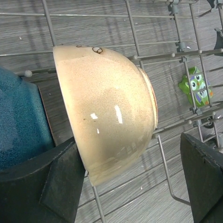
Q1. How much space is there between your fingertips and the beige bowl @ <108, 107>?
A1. roughly 3.9 centimetres

